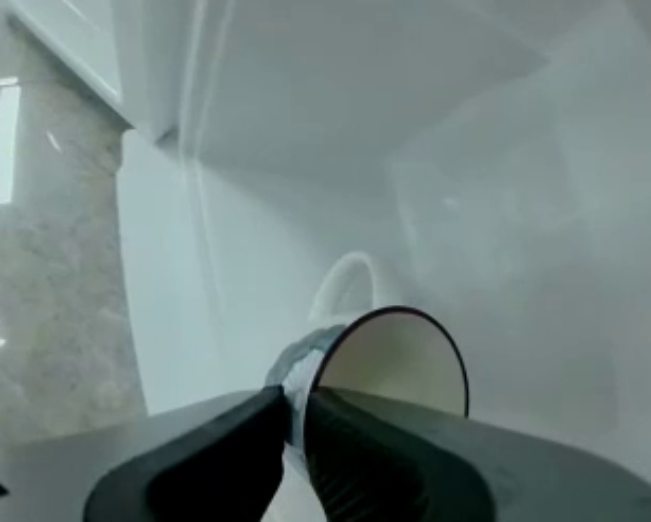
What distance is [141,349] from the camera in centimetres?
21.7

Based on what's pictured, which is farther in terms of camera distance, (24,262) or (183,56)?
(24,262)

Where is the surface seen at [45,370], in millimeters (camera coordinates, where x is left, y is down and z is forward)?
(202, 86, 181)

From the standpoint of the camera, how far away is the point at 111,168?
222 mm

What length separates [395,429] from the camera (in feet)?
0.23

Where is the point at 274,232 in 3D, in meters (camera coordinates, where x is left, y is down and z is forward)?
(0.034, -0.019, 0.208)

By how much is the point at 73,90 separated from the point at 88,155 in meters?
0.07

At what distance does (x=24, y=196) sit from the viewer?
0.612 ft

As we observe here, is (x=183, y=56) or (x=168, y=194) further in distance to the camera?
(x=168, y=194)

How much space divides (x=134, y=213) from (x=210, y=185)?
69mm

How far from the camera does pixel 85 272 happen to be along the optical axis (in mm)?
205

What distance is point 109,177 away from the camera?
0.724 feet

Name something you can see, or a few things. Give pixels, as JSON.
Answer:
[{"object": "small pale paper cup", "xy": [391, 368]}]

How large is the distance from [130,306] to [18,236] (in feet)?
0.35

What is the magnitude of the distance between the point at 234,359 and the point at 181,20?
0.650ft

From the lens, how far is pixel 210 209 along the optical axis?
19.6 cm

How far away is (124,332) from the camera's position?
212mm

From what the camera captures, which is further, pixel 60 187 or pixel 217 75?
pixel 60 187
